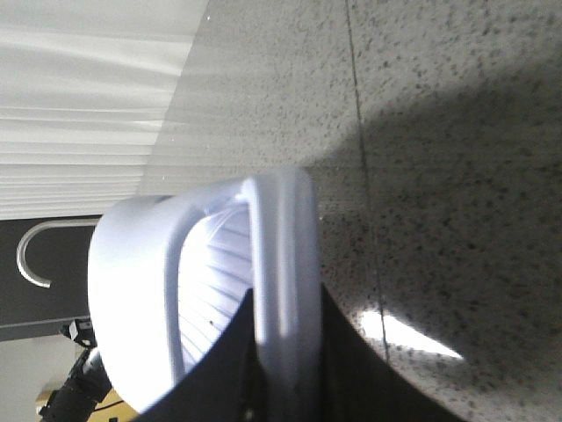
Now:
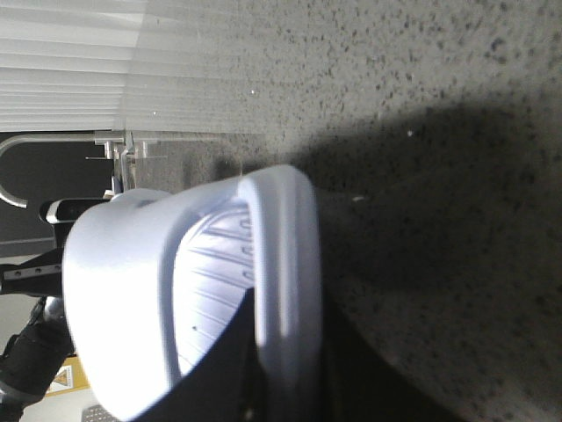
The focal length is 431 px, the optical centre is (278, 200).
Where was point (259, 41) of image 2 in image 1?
[246, 155]
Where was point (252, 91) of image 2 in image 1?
hidden
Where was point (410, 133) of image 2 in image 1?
[319, 213]
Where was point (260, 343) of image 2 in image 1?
moved
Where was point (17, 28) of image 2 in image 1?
[57, 135]
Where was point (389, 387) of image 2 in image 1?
on the gripper
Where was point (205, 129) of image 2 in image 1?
hidden
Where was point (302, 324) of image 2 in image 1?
moved
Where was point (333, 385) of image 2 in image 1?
on the gripper
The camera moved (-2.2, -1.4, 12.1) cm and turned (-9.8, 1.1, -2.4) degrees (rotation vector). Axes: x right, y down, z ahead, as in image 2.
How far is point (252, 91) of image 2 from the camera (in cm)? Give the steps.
In image 1: hidden, so can't triangulate
Depth ≈ 27.4 cm
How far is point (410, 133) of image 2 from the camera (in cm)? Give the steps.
In image 1: (319, 213)
Lens distortion: small
Without the rotation = (319, 213) rotated by (9.8, -1.1, 2.4) degrees = (312, 140)
Parallax in x = 312 − 410 = -98 px
Pixels from centre = 312 − 278 = 34 px
Depth = (focal length × move right − pixels from centre × move ahead) / parallax = (431 × (-2.2) − 34 × 12.1) / (-98) = (-948.2 − 411.4) / (-98) = -1359.6 / (-98) = 13.9 cm
